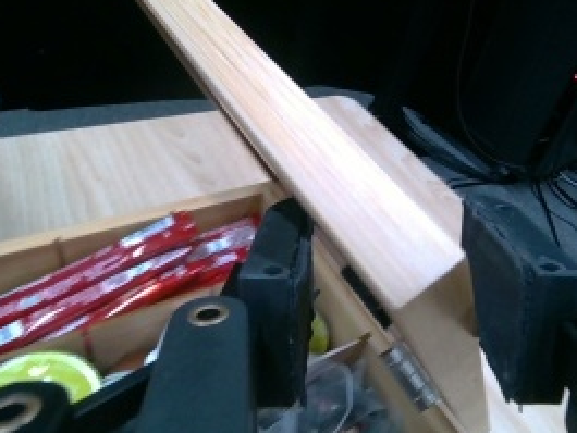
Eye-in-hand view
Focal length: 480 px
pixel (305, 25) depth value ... 144.8 centimeters
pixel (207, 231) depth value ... 35.5 centimeters
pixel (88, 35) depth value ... 124.8 centimeters
